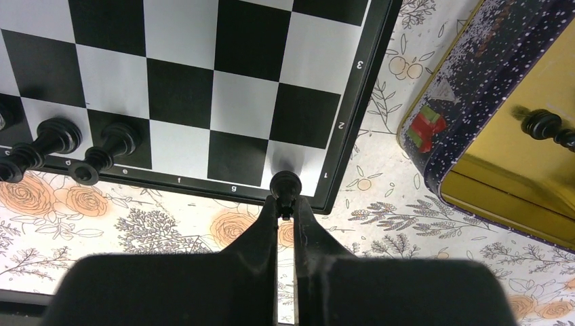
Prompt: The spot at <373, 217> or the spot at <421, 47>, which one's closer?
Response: the spot at <421, 47>

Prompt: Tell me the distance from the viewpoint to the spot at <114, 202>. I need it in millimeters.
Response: about 202 millimetres

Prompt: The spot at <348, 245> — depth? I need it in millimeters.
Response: about 224 millimetres

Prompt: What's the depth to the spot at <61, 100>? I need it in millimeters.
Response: about 147 millimetres

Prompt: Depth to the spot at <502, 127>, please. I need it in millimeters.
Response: about 170 millimetres

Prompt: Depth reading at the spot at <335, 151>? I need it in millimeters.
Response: about 163 millimetres

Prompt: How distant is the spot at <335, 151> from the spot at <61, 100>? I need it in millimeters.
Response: about 144 millimetres

